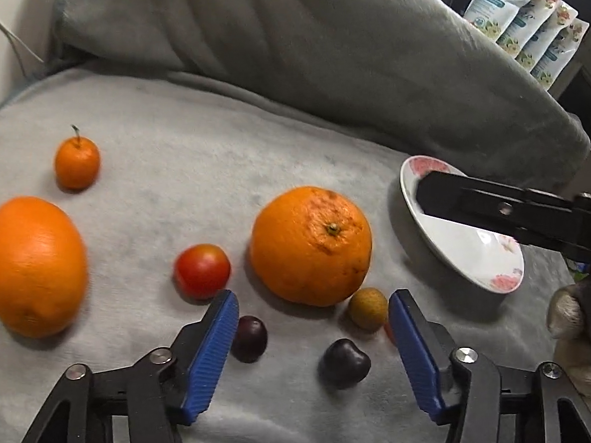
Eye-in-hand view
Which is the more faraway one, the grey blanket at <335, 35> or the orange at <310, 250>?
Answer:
That's the grey blanket.
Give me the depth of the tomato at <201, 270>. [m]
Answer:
It's about 0.155 m away.
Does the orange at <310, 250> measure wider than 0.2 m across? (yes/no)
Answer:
no
